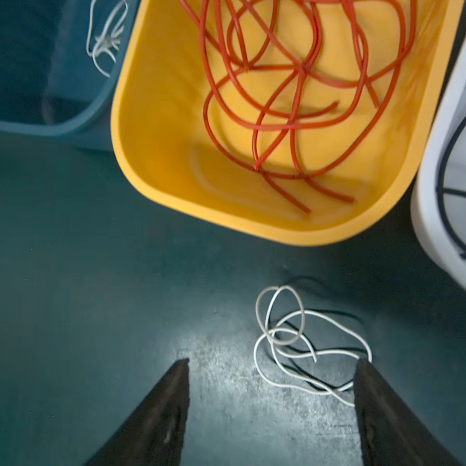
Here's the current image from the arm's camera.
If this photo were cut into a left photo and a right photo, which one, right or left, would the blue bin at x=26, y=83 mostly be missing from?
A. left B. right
B. right
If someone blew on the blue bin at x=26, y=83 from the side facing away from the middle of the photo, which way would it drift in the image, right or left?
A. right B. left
A. right
